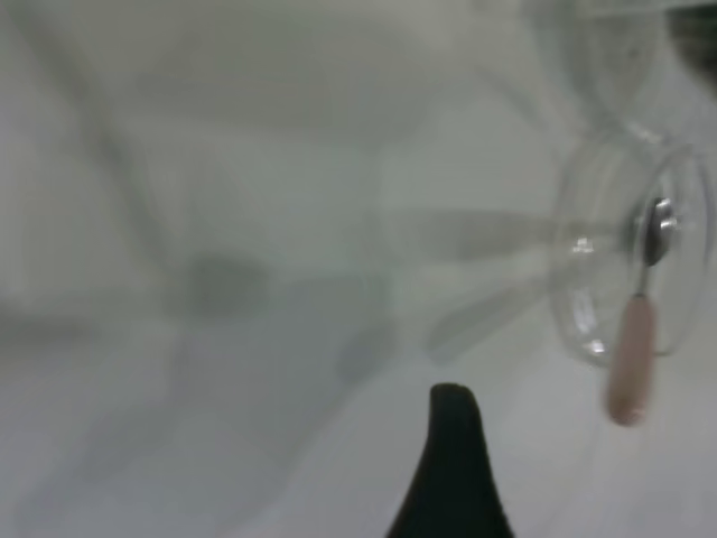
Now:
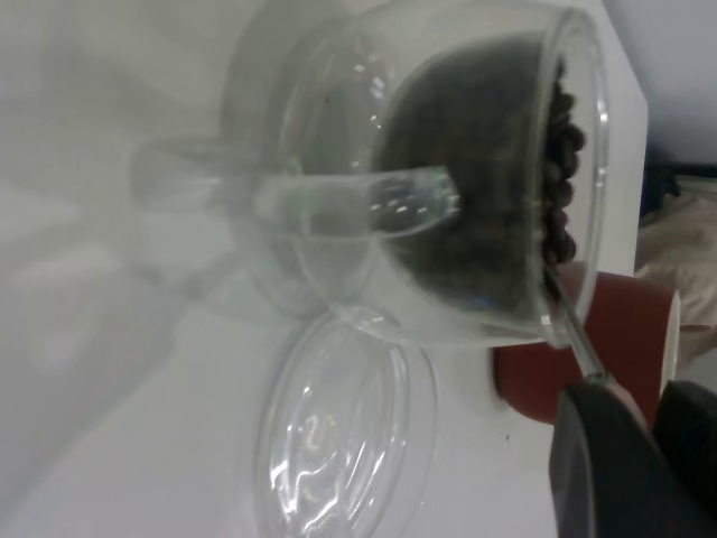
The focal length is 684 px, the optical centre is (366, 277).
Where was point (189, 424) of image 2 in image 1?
[490, 220]
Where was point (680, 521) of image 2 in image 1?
on the gripper
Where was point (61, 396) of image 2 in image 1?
[406, 172]
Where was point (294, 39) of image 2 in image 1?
out of view
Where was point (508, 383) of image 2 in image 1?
out of view
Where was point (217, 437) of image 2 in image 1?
[510, 238]
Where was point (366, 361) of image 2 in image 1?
[631, 198]
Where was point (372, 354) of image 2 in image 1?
[637, 193]
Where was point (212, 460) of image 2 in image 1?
[505, 257]
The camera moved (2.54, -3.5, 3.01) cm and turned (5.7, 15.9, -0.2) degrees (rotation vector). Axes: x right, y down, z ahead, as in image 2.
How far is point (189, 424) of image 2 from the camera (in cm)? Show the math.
Same point in image 1: (490, 220)
Lens distortion: small
With the camera's turn undone = (490, 220) rotated by (-5.7, -15.9, 0.2) degrees = (298, 289)
Shift in y = 289 − 424 = -135 px
Pixels from centre = 289 − 277 = 12 px
Depth = (focal length × move down − pixels from centre × move ahead) ÷ shift = (684 × (-3.5) − 12 × 3.01) ÷ (-135) = (-2394 − 36.12) ÷ (-135) = -2430.12 ÷ (-135) = 18.0 cm
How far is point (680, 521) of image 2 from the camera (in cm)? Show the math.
Same point in image 1: it moves with the camera, so can't triangulate
Depth ≈ 8.5 cm
